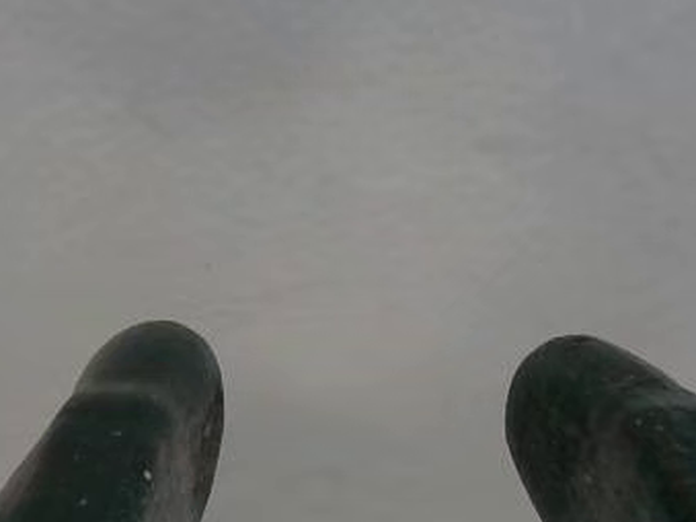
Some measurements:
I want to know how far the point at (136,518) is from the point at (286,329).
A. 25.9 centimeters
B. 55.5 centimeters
A
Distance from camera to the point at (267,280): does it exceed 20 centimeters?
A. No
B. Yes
B
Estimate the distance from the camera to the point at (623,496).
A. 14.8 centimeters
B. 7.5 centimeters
B
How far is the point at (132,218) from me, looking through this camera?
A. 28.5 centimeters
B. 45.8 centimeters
A
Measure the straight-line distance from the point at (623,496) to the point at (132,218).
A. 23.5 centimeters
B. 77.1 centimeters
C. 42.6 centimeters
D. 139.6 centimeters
A
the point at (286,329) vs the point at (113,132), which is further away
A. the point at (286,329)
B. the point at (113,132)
A
